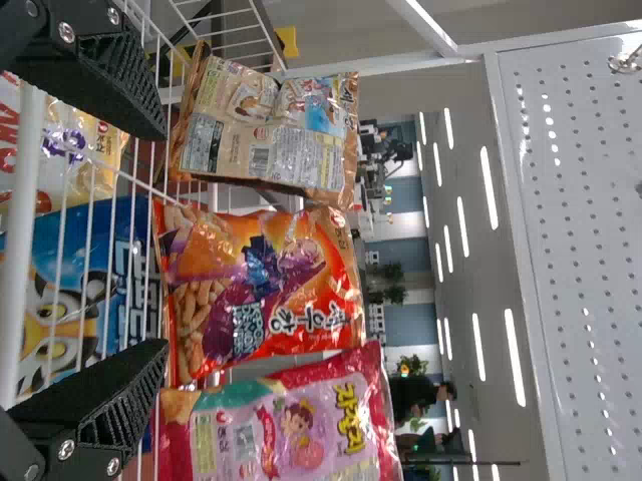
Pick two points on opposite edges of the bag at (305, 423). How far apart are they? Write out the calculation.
Actual size ≈ 22.9 cm
Opposite edges: (157, 446), (391, 410)
Size in pixels = √((391 - 157)² + (446 - 410)²) = 237 px
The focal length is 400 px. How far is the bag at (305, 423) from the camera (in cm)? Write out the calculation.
Depth = focal length · actual size / size in pixels = 400 · 22.9 / 237 = 38.6 cm
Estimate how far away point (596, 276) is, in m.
0.383
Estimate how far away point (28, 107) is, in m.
0.241
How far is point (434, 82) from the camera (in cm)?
200.5
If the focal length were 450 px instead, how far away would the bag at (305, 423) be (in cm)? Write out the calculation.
Depth = focal length · actual size / size in pixels = 450 · 22.9 / 237 = 43.5 cm
